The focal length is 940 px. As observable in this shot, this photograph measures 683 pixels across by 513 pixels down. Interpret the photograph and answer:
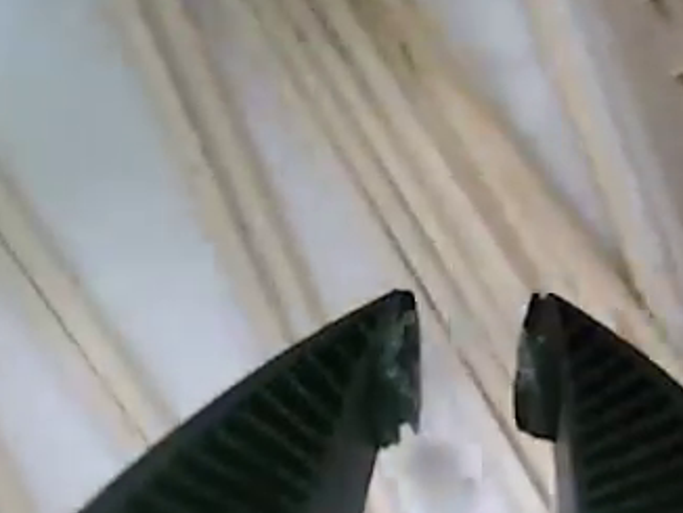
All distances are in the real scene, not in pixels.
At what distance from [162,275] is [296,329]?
0.03m

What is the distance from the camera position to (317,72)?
197mm

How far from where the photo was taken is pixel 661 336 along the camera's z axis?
0.21m

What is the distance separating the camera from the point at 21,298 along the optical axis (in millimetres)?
200

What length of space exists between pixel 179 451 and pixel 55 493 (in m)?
0.11

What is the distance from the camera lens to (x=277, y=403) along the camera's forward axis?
0.11 meters

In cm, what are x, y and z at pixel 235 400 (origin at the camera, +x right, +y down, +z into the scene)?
(-1.2, 1.7, 11.3)

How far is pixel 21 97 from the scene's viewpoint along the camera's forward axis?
7.70 inches

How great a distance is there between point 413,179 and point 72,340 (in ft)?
0.25

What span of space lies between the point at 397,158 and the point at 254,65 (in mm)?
35

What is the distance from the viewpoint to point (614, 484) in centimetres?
9.3

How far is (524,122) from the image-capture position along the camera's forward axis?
0.20m

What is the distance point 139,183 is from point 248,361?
0.141ft

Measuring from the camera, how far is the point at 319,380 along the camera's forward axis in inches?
4.63

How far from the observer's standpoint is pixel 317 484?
3.94 inches

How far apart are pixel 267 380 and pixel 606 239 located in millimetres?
113

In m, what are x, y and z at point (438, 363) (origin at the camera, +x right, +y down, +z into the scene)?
(0.021, 0.023, 0.205)

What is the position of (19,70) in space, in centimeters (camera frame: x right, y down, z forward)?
(-6.3, -3.7, 19.5)
